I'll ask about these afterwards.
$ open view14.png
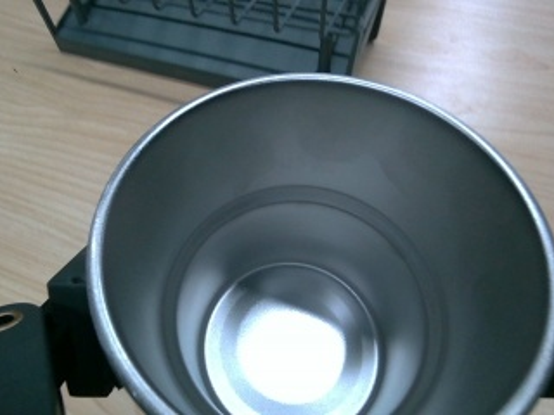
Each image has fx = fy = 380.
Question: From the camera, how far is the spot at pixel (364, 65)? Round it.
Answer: Roughly 0.27 m

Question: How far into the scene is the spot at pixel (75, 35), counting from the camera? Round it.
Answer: Roughly 0.28 m

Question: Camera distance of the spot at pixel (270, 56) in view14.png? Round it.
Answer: Roughly 0.24 m

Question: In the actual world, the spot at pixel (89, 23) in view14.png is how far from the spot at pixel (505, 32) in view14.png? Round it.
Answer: Roughly 0.32 m

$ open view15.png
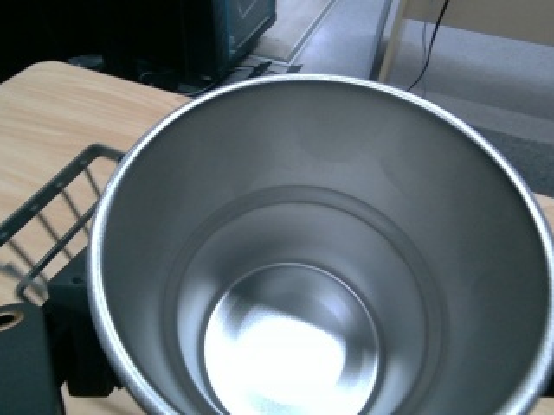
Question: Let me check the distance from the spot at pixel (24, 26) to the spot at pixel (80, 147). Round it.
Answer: Roughly 1.01 m

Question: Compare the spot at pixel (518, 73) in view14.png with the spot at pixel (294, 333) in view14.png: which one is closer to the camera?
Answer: The spot at pixel (294, 333) in view14.png

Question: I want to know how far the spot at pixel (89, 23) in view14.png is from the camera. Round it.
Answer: Roughly 0.28 m

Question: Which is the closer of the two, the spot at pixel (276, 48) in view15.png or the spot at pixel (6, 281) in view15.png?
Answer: The spot at pixel (6, 281) in view15.png

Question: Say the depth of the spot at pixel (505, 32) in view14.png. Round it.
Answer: Roughly 0.29 m

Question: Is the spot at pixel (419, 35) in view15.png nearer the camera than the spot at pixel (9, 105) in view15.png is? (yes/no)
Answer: No

